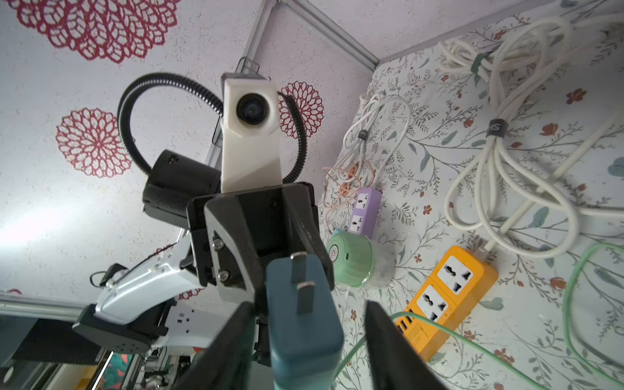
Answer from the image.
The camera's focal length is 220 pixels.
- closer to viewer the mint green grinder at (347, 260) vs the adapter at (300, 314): the adapter
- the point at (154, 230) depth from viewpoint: 0.68 meters
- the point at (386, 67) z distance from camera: 0.64 meters
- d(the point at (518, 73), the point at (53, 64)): 0.92 meters
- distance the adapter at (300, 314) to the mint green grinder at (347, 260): 0.30 meters
